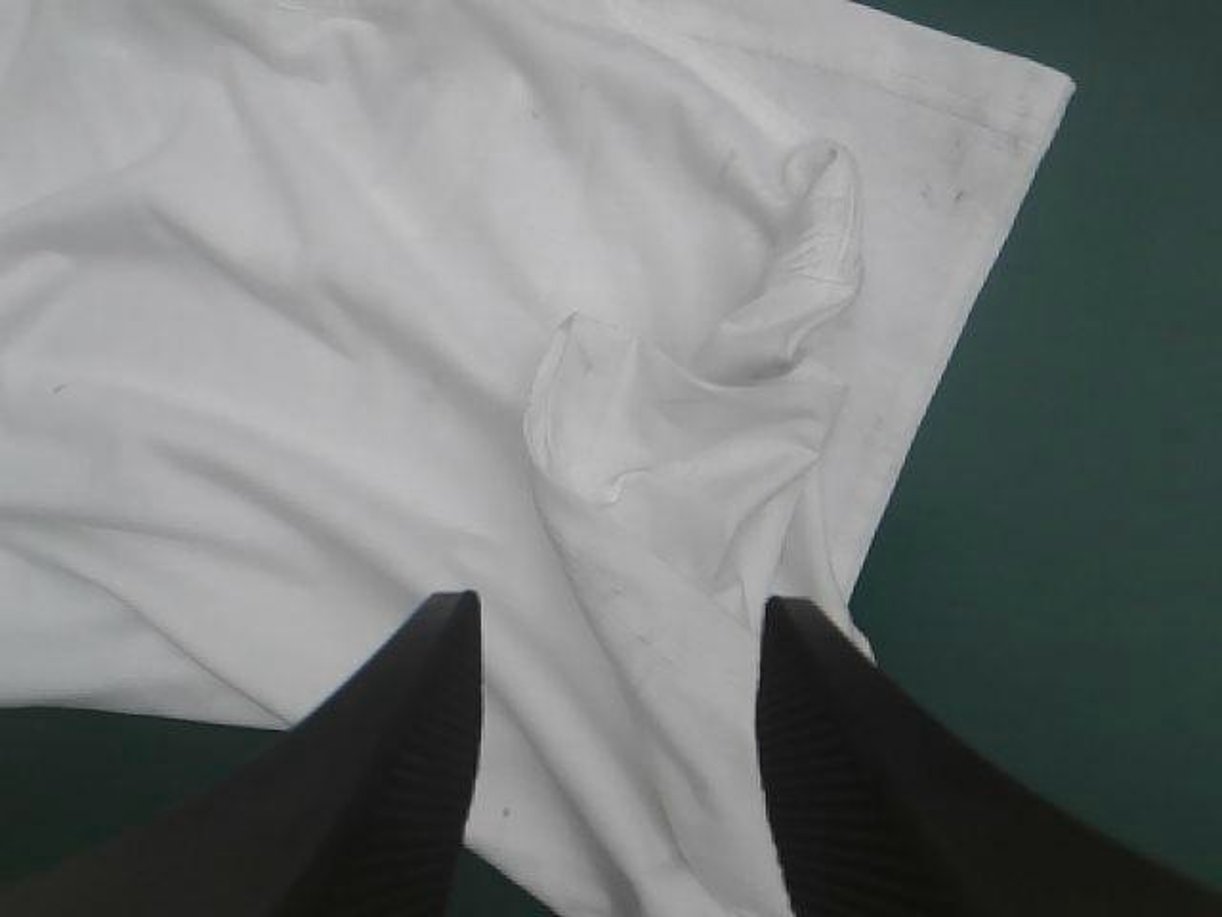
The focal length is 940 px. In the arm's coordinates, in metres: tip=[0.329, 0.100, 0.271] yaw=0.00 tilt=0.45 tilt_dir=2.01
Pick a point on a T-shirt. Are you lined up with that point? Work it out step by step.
T-shirt: pixel (289, 287)
Where the gripper would land: (719, 548)
Error right in the picture ≈ -0.151 m
Error up in the picture ≈ 0.082 m
Picture right, in the arm's axes = (cos(yaw), sin(yaw)) = (cos(0.00), sin(0.00)) = (1.000, 0.000)
Picture up, in the arm's axes = (-sin(yaw), cos(yaw)) = (0.000, 1.000)
Move = error right × picture right + error up × picture up = -0.151 × (1.000, 0.000) + 0.082 × (0.000, 1.000) = (-0.151, 0.082) m
Target = tip + move = (0.329, 0.100) + (-0.151, 0.082) = (0.178, 0.182) m
Distance to move = √((-0.151)² + 0.082²) = 0.172 m
Lined up (within 0.02 m)? 0.172 ≥ 0.02, so no
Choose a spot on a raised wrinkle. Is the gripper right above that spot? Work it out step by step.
Raised wrinkle: pixel (764, 335)
Where the gripper would land: (719, 548)
Error right in the picture ≈ 0.012 m
Error up in the picture ≈ 0.062 m
Picture right, in the arm's axes = (cos(yaw), sin(yaw)) = (cos(0.00), sin(0.00)) = (1.000, 0.000)
Picture up, in the arm's axes = (-sin(yaw), cos(yaw)) = (0.000, 1.000)
Move = error right × picture right + error up × picture up = 0.012 × (1.000, 0.000) + 0.062 × (0.000, 1.000) = (0.012, 0.062) m
Target = tip + move = (0.329, 0.100) + (0.012, 0.062) = (0.341, 0.162) m
Distance to move = √(0.012² + 0.062²) = 0.063 m
Lined up (within 0.02 m)? 0.063 ≥ 0.02, so no
